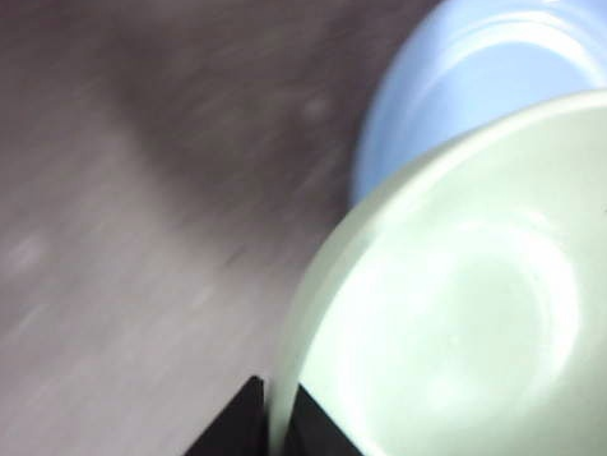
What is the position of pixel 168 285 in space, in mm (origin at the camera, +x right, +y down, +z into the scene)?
(-54, 23, 230)

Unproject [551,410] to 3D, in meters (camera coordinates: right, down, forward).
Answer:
(0.072, 0.053, 0.170)

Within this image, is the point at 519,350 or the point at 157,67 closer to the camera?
the point at 519,350

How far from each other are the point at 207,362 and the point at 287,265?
2.10 inches

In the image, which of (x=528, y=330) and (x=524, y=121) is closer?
(x=524, y=121)

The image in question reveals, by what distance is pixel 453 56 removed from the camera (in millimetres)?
269

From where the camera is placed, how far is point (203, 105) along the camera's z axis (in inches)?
9.09

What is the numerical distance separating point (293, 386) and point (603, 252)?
0.349 feet

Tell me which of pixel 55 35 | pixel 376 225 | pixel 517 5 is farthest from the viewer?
pixel 517 5

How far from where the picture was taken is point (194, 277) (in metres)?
0.234

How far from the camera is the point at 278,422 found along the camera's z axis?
0.097 meters

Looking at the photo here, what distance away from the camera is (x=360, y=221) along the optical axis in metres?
0.103

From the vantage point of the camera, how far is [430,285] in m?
0.161

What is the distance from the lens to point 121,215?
22.1cm

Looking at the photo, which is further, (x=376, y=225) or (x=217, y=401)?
(x=217, y=401)

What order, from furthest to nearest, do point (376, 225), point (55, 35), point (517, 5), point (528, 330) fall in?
point (517, 5)
point (55, 35)
point (528, 330)
point (376, 225)

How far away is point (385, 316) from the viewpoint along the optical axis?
15.8 cm

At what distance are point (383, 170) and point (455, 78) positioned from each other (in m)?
0.057

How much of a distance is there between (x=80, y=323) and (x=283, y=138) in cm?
11.0

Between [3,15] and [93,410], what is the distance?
0.149 m

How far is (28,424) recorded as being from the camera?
0.699 feet

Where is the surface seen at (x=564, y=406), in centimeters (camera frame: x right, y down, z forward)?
(7.5, 5.2, 17.0)
